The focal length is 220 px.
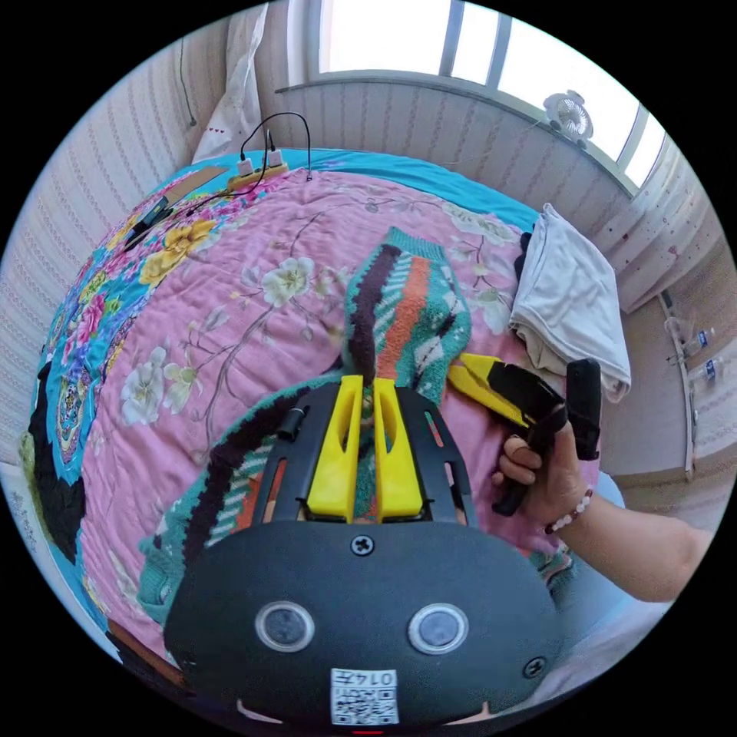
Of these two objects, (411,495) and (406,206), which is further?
(406,206)

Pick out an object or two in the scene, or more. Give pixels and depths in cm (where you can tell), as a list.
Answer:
- curtain (234, 100)
- small fan (570, 117)
- power strip (254, 176)
- wide window (476, 54)
- bed (230, 253): 30.0 cm

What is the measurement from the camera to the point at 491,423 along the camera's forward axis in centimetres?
22.3

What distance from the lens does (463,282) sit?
11.74 inches

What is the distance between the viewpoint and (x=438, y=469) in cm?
7.1

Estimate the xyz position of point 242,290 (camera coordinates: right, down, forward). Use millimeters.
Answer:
(-189, -125, 267)

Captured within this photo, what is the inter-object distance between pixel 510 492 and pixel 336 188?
62.9cm

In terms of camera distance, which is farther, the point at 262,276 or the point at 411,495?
the point at 262,276

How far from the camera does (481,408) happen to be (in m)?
0.23

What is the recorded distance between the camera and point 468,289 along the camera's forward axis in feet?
0.96

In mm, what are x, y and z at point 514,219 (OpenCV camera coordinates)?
(370, -407, 398)

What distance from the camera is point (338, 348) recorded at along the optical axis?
0.25m

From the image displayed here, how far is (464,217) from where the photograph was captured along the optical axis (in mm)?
375

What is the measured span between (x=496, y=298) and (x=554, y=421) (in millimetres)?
218

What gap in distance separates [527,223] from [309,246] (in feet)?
1.84

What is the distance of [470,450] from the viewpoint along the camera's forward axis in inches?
8.37

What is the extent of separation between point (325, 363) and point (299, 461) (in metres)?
0.18

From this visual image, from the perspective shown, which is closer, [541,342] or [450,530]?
[450,530]
